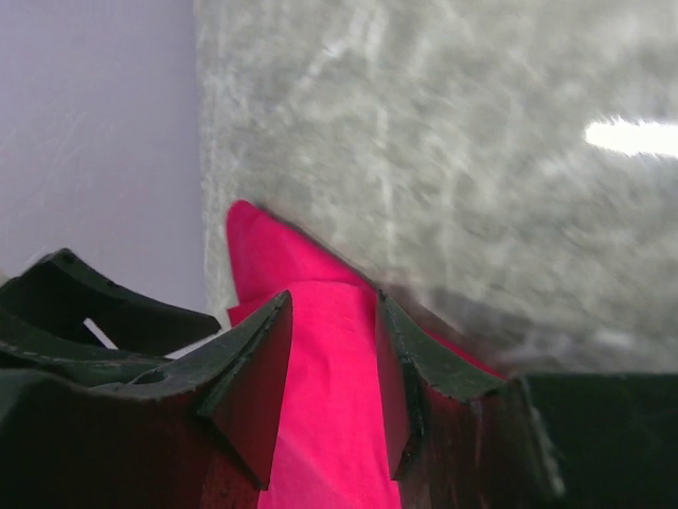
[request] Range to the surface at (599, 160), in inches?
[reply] Roughly 3.8 inches from the viewpoint.
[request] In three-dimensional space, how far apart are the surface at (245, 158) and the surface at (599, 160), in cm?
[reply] About 26.8 centimeters apart.
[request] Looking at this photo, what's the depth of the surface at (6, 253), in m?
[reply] Somewhere near 0.429 meters.
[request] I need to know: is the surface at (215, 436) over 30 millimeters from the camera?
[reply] Yes
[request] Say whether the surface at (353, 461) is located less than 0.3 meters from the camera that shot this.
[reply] Yes
